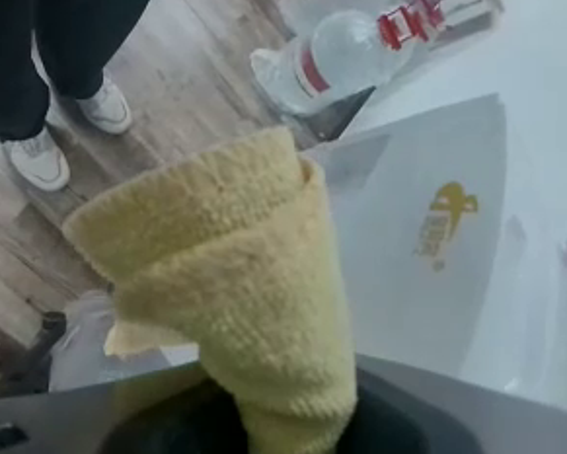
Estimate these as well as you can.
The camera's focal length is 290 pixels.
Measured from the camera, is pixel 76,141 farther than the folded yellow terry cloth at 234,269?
Yes
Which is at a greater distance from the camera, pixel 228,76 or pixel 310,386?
Pixel 228,76
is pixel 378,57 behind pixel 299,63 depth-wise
No
